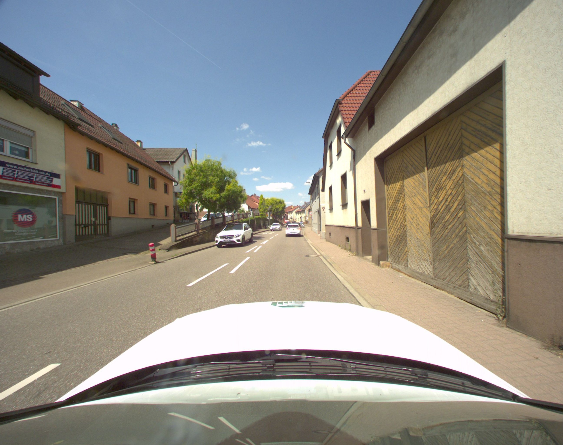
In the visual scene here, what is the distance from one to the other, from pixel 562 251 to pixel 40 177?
55.0ft

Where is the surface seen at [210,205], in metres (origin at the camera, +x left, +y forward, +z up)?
(6.42, 18.00, 1.29)

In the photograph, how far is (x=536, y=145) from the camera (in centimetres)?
237

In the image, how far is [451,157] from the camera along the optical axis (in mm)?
4001

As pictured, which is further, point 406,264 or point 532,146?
point 406,264

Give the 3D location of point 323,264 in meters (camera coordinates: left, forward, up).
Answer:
(-1.36, 7.58, -1.55)

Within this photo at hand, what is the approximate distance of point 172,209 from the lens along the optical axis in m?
25.9

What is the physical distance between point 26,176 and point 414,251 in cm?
1571

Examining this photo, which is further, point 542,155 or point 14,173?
point 14,173

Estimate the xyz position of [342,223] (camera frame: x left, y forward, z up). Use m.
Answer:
(-3.01, 11.17, -0.09)

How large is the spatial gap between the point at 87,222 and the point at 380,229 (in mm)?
16497

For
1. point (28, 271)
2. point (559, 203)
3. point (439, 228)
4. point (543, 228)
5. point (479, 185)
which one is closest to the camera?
point (559, 203)

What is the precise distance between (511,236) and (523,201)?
44cm

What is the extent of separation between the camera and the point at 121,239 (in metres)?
14.4

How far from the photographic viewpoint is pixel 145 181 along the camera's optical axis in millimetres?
19486

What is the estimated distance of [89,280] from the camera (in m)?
6.34

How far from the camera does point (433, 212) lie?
15.0 ft

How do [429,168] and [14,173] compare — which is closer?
[429,168]

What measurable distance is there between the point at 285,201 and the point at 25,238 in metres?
56.3

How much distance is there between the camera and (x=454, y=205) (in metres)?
3.96

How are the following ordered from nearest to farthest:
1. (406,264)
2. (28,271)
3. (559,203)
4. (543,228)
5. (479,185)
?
1. (559,203)
2. (543,228)
3. (479,185)
4. (406,264)
5. (28,271)

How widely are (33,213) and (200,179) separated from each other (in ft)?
30.8

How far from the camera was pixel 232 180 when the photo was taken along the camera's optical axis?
20.6 meters
